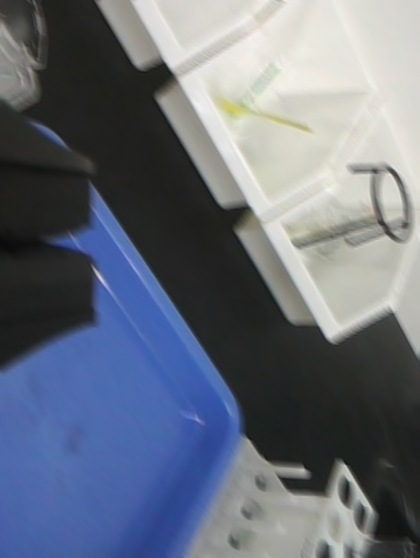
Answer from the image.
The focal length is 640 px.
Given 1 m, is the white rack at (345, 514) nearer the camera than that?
yes

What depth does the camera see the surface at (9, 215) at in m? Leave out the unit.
0.102

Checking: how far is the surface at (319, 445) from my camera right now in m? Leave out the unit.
0.725

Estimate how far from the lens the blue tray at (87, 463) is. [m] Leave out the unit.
0.478

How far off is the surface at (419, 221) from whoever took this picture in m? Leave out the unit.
0.753

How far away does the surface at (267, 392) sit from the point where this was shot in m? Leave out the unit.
0.665

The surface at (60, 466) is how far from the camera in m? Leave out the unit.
0.460

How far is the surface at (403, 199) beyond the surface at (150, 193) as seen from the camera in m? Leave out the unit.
0.121

